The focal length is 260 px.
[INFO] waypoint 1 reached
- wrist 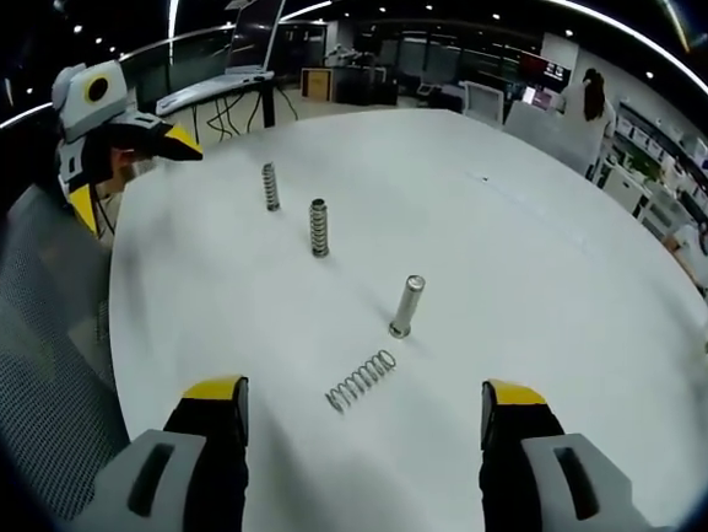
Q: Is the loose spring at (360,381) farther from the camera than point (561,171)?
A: No
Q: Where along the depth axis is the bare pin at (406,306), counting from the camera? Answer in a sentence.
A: The depth is 17.0 cm.
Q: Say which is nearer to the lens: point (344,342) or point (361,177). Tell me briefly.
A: Point (344,342), I think.
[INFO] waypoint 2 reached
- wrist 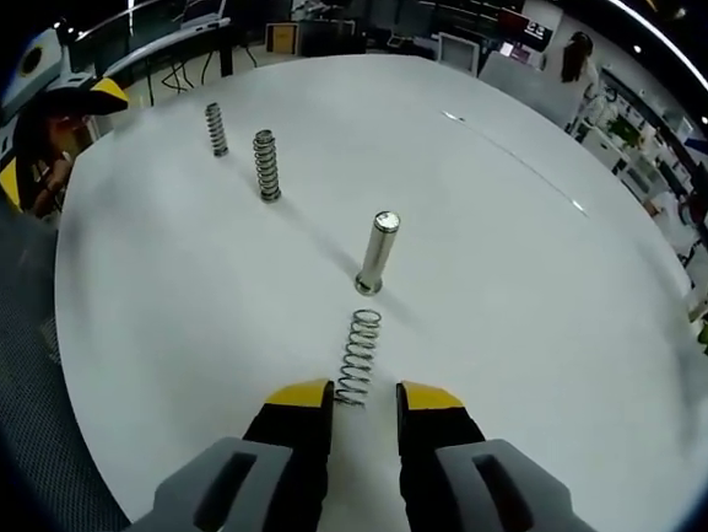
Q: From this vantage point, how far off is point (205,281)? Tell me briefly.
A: 15.2 cm or so.
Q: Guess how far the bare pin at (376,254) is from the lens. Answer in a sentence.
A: I'd say 13.3 cm.
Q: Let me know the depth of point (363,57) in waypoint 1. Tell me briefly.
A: 377.4 cm, roughly.
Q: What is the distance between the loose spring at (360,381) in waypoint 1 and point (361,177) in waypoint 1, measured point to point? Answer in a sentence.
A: I'd say 30.1 cm.
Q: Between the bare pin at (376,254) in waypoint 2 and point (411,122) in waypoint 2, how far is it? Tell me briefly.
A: Around 28.3 cm, point to point.
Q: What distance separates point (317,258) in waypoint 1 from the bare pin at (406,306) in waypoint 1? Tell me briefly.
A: Straight line: 11.3 cm.
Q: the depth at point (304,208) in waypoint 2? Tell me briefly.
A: Depth: 19.7 cm.
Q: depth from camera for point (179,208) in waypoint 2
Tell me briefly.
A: About 18.6 cm.
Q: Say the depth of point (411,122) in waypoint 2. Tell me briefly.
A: 32.3 cm or so.
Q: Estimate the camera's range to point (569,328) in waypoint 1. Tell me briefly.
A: Maybe 19.7 cm.
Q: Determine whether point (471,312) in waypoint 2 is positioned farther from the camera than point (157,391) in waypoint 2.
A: Yes
